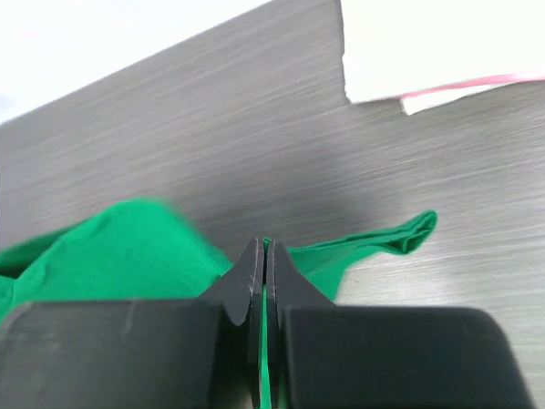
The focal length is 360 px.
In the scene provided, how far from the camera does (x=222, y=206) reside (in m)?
0.546

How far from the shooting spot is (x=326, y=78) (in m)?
0.494

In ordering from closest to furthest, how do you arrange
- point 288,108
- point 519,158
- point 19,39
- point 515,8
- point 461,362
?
point 461,362, point 515,8, point 519,158, point 288,108, point 19,39

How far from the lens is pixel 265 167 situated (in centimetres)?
52.1

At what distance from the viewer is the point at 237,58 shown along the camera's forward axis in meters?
0.556

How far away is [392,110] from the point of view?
0.454 metres

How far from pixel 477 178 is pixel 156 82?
522 mm

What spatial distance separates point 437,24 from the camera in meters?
0.372

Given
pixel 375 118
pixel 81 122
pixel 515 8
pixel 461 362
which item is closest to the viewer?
pixel 461 362

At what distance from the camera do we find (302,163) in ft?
1.636

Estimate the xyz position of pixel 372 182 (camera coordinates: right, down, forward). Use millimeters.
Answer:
(128, -28, 458)

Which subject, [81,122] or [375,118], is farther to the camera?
[81,122]

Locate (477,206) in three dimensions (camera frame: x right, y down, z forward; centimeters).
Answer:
(23.6, 0.2, 40.8)

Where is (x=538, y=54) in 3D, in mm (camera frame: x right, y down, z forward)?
(257, -145, 340)

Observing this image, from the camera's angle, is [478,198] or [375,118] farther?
[375,118]

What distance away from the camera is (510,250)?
391 millimetres

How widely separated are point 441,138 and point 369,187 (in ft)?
0.339

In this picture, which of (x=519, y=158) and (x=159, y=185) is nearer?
(x=519, y=158)

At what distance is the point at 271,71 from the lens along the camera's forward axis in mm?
530

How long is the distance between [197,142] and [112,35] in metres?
0.231

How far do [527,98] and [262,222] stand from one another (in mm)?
356

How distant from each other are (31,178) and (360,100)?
2.272 ft

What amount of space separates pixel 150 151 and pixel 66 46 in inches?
8.86
